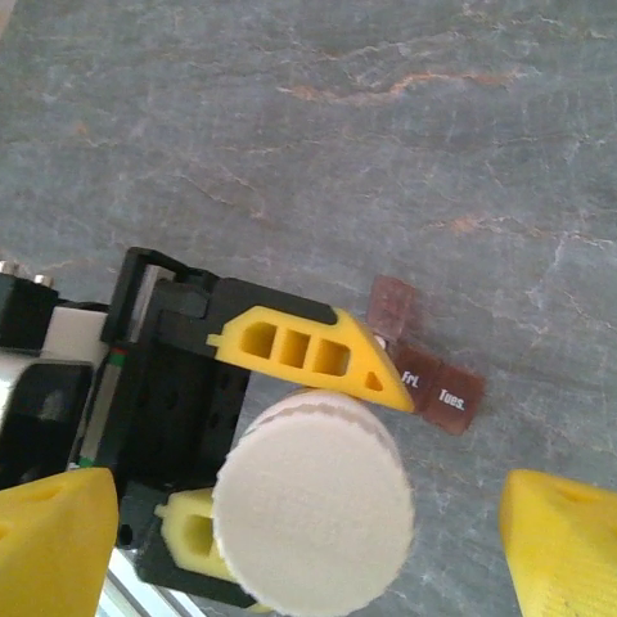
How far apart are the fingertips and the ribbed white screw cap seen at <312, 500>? 6 mm
